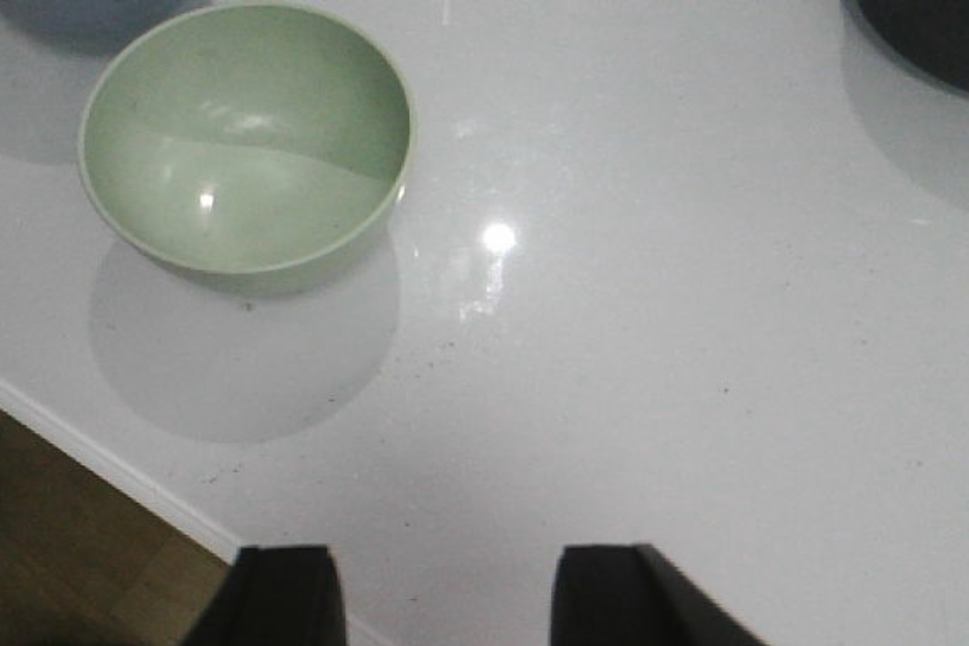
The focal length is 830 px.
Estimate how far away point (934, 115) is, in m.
0.415
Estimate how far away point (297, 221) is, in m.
0.378
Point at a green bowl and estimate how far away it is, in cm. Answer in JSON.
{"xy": [243, 142], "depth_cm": 38.8}
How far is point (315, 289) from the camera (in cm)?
36.9
